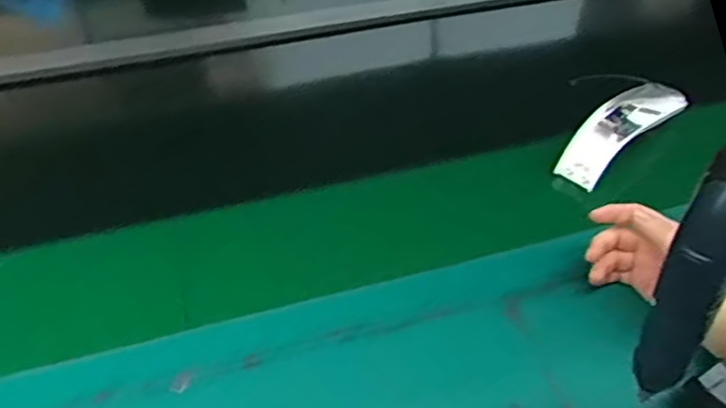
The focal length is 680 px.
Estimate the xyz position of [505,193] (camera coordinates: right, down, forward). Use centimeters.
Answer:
(15.8, -1.1, 76.1)

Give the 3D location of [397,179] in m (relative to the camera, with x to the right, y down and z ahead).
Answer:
(0.040, -0.029, 0.800)

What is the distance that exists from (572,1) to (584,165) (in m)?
0.57

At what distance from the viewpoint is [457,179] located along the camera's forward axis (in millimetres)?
773

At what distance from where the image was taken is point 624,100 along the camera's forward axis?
75.0 cm

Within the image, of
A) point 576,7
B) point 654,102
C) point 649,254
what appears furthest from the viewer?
point 576,7

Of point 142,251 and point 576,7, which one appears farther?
point 576,7

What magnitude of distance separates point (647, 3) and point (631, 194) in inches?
30.40

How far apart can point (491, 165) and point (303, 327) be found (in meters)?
0.30

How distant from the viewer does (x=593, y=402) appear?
528 mm

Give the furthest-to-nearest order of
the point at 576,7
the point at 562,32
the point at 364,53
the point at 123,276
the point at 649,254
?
1. the point at 364,53
2. the point at 562,32
3. the point at 576,7
4. the point at 123,276
5. the point at 649,254

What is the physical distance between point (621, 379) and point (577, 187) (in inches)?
9.41

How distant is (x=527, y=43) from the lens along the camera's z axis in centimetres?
150.5

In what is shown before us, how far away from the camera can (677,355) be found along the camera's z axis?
0.43m

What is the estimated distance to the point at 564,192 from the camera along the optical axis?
729 mm

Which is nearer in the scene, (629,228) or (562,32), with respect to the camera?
(629,228)

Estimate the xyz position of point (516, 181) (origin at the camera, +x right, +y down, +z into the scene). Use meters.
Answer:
(0.166, -0.025, 0.743)

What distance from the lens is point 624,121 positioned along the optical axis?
0.74 m

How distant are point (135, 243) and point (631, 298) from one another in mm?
455

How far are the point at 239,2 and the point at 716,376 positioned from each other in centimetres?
104.6

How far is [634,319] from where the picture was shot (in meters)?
0.57

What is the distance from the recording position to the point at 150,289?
64.9 centimetres

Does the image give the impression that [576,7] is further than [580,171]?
Yes
